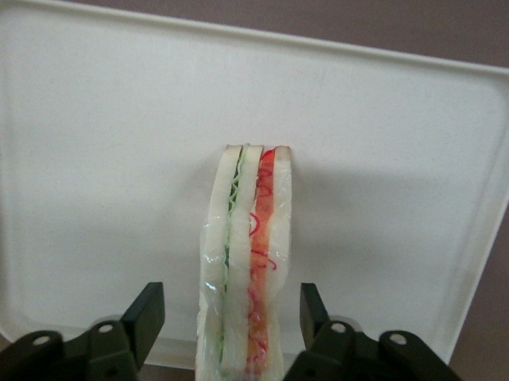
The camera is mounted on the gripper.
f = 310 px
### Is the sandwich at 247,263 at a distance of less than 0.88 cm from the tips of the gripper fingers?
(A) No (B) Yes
A

